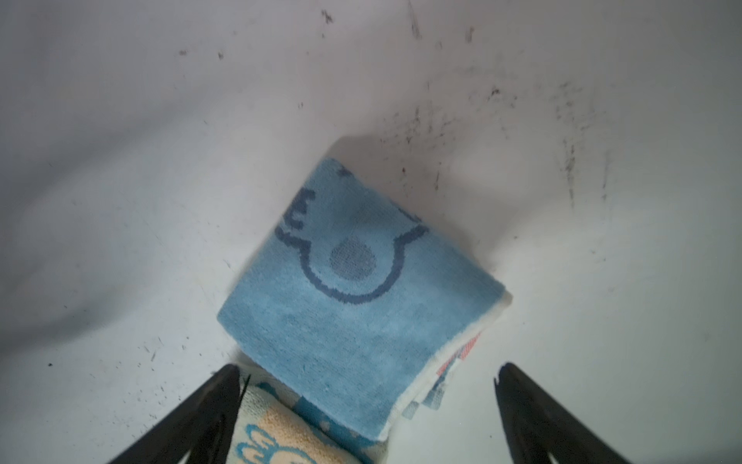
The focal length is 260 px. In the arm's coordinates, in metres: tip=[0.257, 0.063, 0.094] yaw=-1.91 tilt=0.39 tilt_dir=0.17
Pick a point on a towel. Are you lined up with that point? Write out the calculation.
Towel: pixel (359, 300)
Going straight down, the gripper lands at: (390, 307)
Gap right in the picture: about -0.019 m
Gap up in the picture: about 0.002 m
Picture right, in the arm's axes = (cos(yaw), sin(yaw)) = (cos(-1.91), sin(-1.91)) = (-0.333, -0.943)
Picture up, in the arm's axes = (-sin(yaw), cos(yaw)) = (0.943, -0.333)
Move = gap right * picture right + gap up * picture up = -0.019 * (-0.333, -0.943) + 0.002 * (0.943, -0.333) = (0.008, 0.017) m
Target = tip + move = (0.257, 0.063) + (0.008, 0.017) = (0.265, 0.080) m
Distance to move = sqrt(0.008^2 + 0.017^2) = 0.019 m
Lined up (within 0.02 m)? 0.019 < 0.02, so yes
